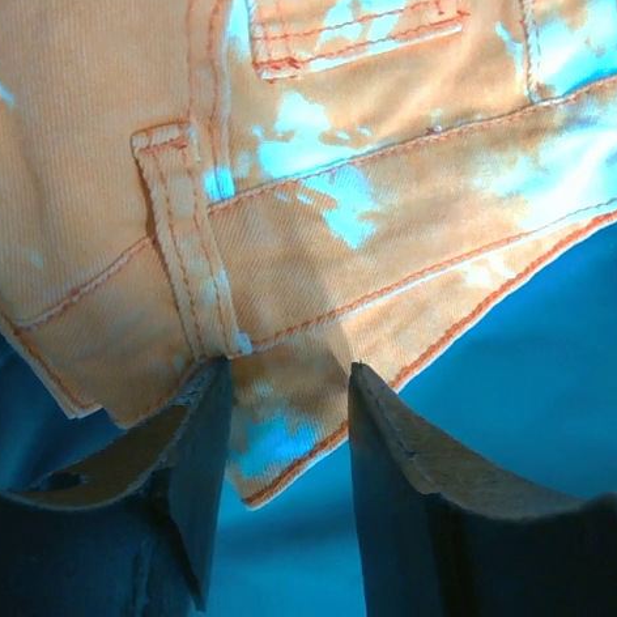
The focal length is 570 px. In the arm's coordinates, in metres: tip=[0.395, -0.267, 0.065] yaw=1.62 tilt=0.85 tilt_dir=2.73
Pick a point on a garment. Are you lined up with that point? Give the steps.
Garment: at (254, 175)
Spot straight below the gripper: (288, 374)
Offset right in the image ≈ -0.012 m
Offset up in the image ≈ 0.051 m
Image right, in the arm's axes = (cos(yaw), sin(yaw)) = (cos(1.62), sin(1.62)) = (-0.049, 0.999)
Image up, in the arm's axes = (-sin(yaw), cos(yaw)) = (-0.999, -0.049)
Move = offset right × image right + offset up × image up = -0.012 × (-0.049, 0.999) + 0.051 × (-0.999, -0.049) = (-0.050, -0.014) m
Target = tip + move = (0.395, -0.267) + (-0.050, -0.014) = (0.345, -0.281) m
Length of the move = √((-0.050)² + (-0.014)²) = 0.052 m
Lined up (within 0.02 m)? 0.052 ≥ 0.02, so no
